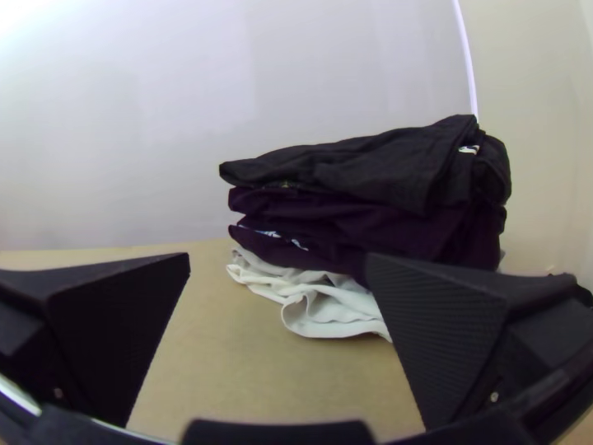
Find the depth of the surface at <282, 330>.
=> roughly 11.5 inches
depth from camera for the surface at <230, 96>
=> roughly 23.4 inches
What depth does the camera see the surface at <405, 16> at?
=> roughly 21.6 inches
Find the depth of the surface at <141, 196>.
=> roughly 25.8 inches
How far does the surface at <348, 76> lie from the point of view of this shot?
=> roughly 23.5 inches
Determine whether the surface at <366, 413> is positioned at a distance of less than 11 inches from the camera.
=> yes
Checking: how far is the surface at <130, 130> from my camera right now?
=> roughly 23.6 inches
